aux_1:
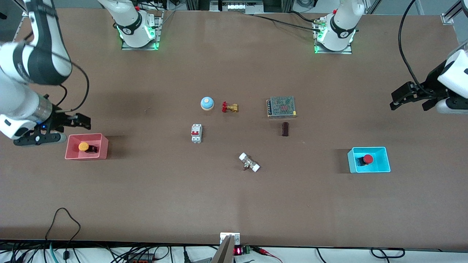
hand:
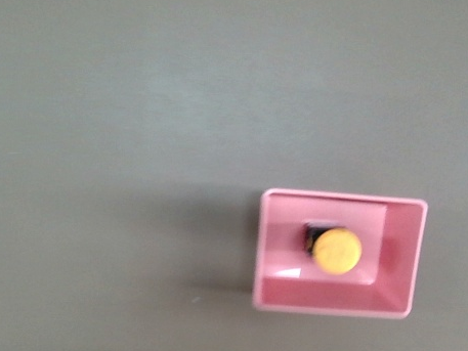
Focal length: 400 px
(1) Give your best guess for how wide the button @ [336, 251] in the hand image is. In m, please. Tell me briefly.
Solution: Something like 0.041 m.
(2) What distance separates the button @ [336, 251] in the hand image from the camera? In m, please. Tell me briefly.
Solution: Approximately 0.342 m.
